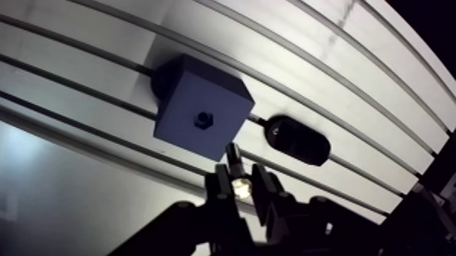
What's the grasp width for the black oval moulded holder? Answer in a sentence. Measured across, the black oval moulded holder comes to 0.045 m.
Which is farther from the spot the photo was taken from, the blue cube-shaped block or the black oval moulded holder? Answer in a sentence. Of the blue cube-shaped block and the black oval moulded holder, the one farther from the camera is the black oval moulded holder.
For the log: distance between the black oval moulded holder at pixel (298, 139) and the blue cube-shaped block at pixel (194, 92)? Answer in a sentence. Between the black oval moulded holder and the blue cube-shaped block, the distance is 0.169 m.
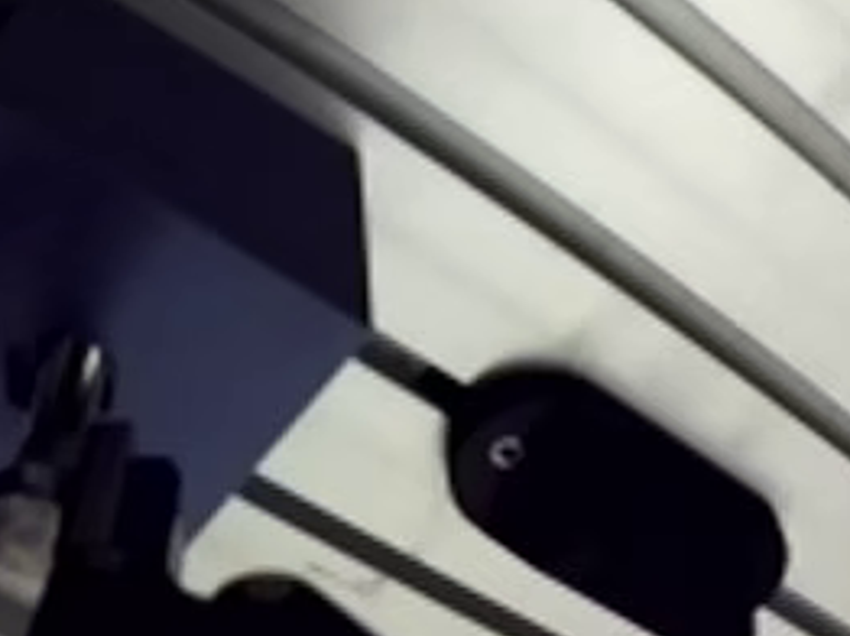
What's the grasp width for the black fixture? Answer in a sentence. Measured across, the black fixture comes to 0.044 m.
